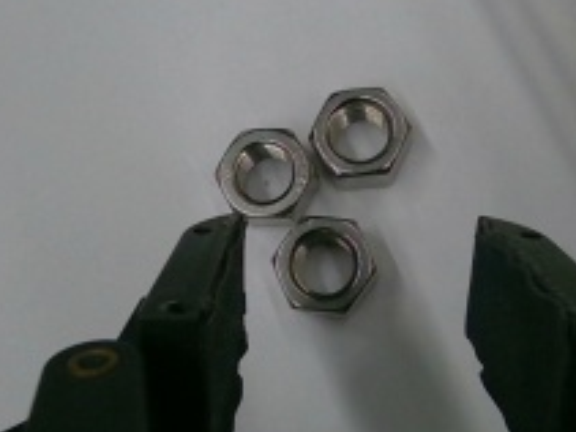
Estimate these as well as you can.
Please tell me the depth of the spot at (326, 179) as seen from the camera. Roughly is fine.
Approximately 15 centimeters

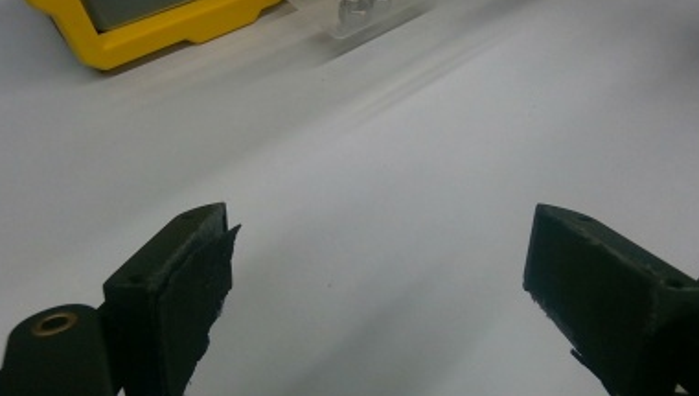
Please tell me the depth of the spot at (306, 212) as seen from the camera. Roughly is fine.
Approximately 23 centimeters

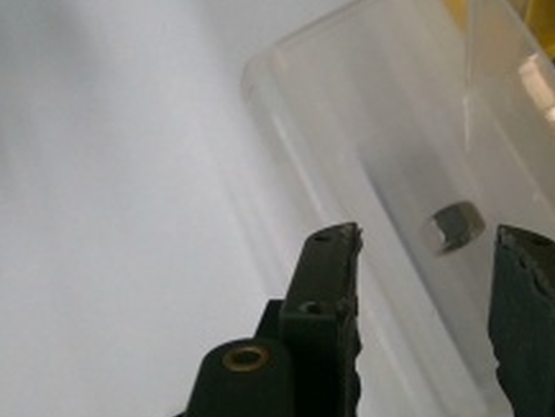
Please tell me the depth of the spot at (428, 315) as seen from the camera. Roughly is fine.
Approximately 23 centimeters

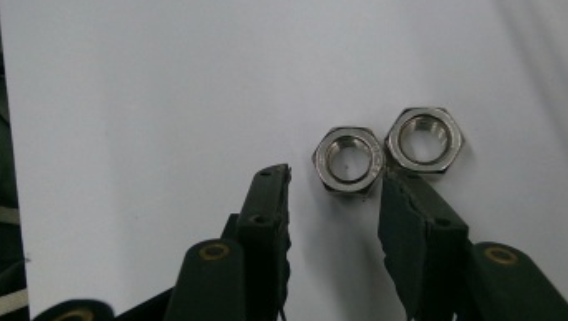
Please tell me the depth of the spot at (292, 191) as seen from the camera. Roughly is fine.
Approximately 13 centimeters

